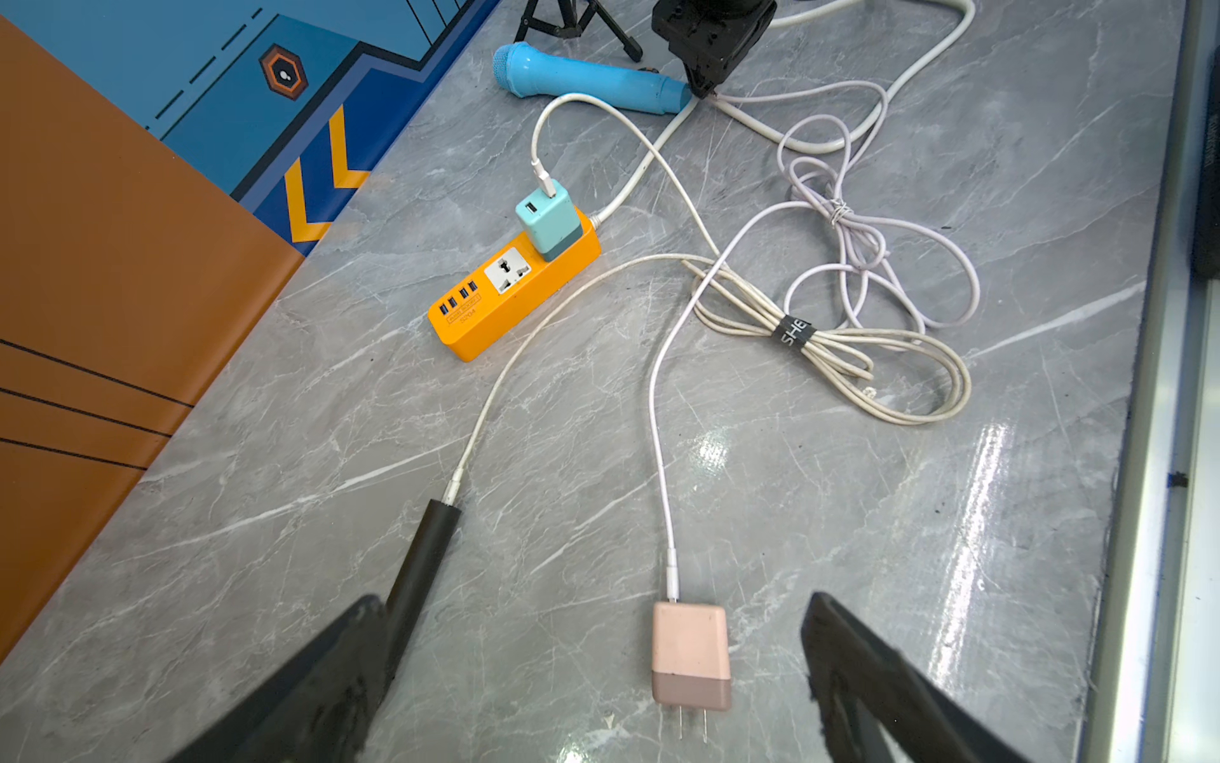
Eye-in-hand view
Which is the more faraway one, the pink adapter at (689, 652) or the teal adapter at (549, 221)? The teal adapter
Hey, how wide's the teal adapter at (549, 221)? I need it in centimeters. 4.2 centimeters
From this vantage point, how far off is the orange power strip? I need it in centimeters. 35.9 centimeters
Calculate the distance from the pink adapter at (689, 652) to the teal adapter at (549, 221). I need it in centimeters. 28.2 centimeters
